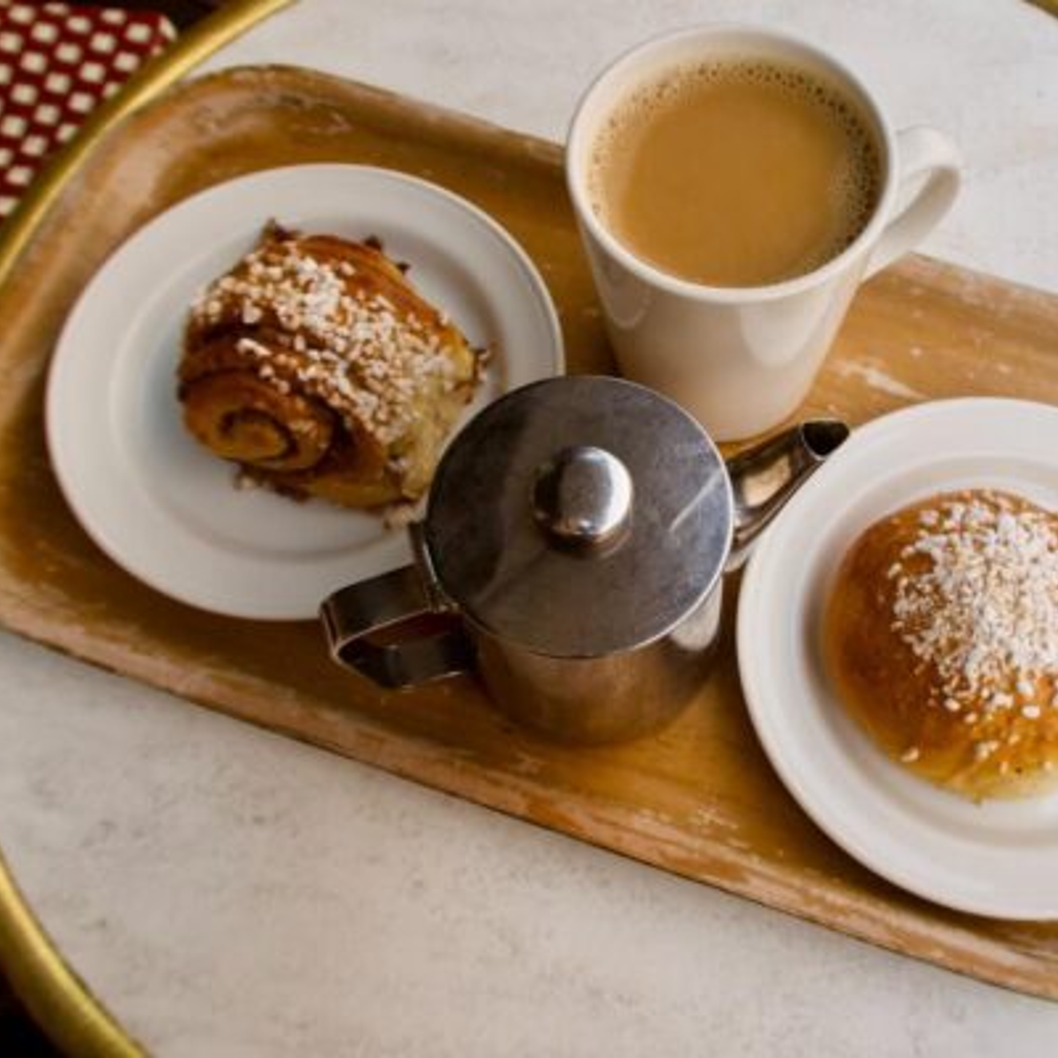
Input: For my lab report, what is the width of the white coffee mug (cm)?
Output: approx. 12 cm
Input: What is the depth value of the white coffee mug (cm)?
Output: approx. 53 cm
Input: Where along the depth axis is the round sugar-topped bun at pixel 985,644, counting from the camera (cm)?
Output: approx. 54 cm
